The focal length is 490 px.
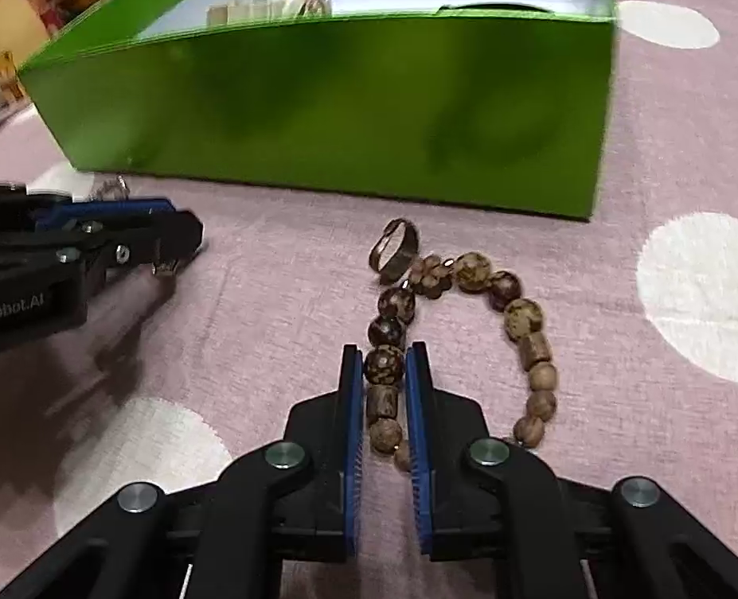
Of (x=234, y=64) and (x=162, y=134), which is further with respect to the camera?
(x=162, y=134)

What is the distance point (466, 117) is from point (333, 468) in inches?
4.20

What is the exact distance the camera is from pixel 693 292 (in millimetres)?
132

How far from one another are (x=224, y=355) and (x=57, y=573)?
0.352 feet

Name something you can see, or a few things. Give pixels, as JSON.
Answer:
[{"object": "dark ring", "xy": [397, 248]}, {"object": "wooden bead bracelet", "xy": [474, 329]}]

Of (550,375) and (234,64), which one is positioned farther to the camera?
(234,64)

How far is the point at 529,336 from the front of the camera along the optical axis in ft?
0.43

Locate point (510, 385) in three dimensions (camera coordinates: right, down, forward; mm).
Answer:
(39, 24, 131)

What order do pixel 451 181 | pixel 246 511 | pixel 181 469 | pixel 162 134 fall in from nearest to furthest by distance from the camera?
pixel 246 511 < pixel 181 469 < pixel 451 181 < pixel 162 134

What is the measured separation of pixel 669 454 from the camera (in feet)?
0.35

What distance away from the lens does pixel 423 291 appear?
151mm

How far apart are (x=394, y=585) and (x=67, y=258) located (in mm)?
115

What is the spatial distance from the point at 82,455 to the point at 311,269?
0.11 m

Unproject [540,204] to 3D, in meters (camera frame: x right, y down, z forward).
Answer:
(0.058, -0.031, 0.157)

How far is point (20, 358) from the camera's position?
0.563 feet

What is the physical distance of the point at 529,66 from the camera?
115 millimetres

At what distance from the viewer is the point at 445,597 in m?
0.10

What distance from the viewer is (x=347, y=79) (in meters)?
0.14
